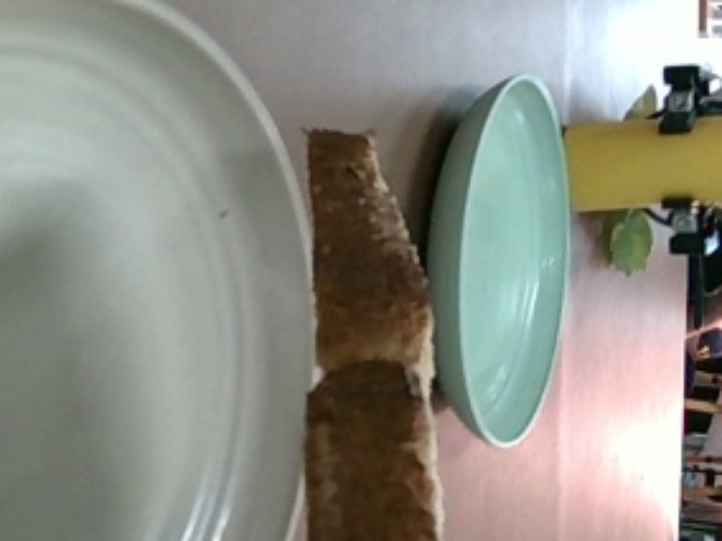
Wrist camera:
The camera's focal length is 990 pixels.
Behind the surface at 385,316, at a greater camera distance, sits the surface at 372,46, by 25.4 cm.
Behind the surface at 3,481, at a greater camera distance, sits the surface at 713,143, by 40.2 cm.
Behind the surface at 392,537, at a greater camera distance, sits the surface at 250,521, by 17.6 cm.
